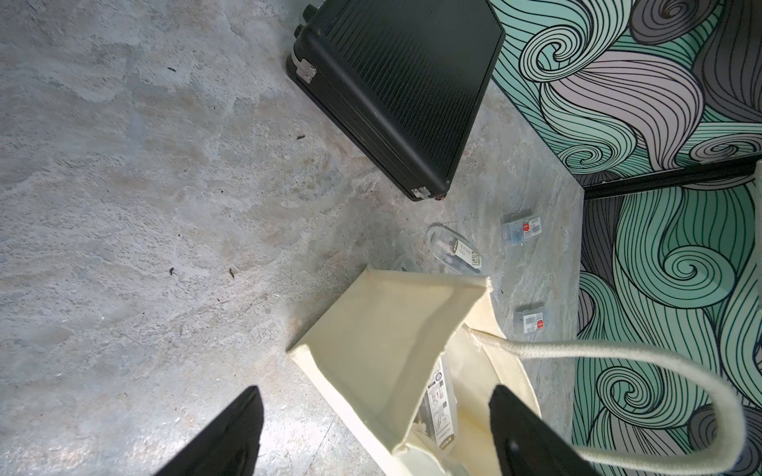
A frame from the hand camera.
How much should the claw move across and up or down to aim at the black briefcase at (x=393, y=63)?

Right by 1.8 cm; up by 11.9 cm

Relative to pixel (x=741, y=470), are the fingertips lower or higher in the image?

Higher

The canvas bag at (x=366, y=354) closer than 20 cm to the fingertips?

Yes

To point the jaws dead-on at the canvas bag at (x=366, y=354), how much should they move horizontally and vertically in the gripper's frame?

Left by 0.7 cm; down by 7.5 cm

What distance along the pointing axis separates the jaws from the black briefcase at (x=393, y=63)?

Approximately 26.3 cm

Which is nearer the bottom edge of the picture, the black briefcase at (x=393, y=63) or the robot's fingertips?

The robot's fingertips

